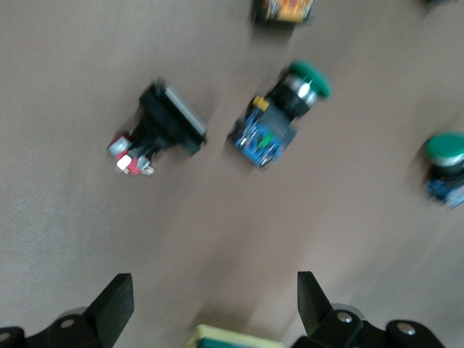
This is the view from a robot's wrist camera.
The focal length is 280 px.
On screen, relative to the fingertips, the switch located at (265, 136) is higher.
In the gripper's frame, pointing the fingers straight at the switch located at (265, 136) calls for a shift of 34 mm to the right and 82 mm up.
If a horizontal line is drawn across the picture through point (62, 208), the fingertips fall below it.
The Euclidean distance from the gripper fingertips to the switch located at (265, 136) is 101 mm.
